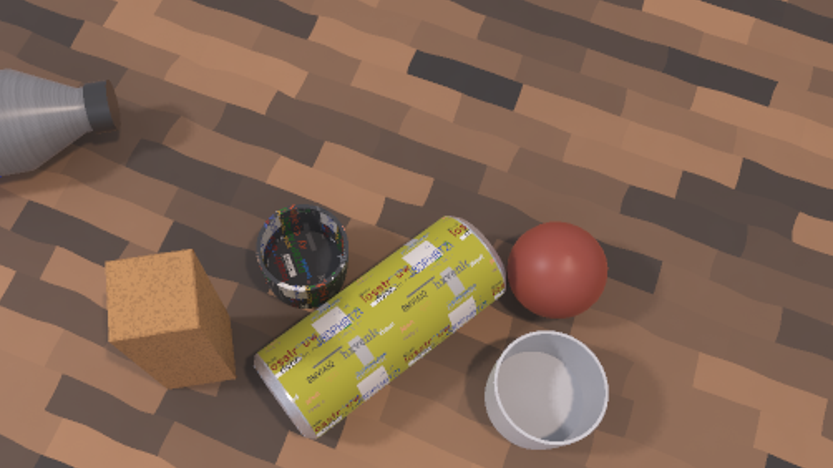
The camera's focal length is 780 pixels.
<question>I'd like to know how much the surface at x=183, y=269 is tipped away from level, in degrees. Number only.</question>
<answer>1</answer>
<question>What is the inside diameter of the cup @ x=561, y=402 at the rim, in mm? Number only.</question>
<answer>53</answer>
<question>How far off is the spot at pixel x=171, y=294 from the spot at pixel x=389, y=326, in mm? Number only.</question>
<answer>112</answer>
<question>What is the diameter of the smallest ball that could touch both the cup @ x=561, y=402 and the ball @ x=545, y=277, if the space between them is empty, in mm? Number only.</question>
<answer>12</answer>
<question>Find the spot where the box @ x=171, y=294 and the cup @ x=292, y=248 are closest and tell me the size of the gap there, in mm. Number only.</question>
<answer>26</answer>
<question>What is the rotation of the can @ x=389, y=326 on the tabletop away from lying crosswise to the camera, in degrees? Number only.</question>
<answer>39</answer>
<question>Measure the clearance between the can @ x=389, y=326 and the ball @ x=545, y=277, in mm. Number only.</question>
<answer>3</answer>
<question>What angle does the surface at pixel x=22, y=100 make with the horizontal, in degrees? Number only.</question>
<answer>27</answer>
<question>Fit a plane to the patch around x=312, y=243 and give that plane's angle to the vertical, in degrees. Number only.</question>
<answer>90</answer>
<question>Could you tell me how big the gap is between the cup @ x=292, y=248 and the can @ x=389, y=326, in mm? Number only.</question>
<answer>5</answer>
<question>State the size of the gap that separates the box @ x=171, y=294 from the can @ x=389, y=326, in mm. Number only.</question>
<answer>13</answer>
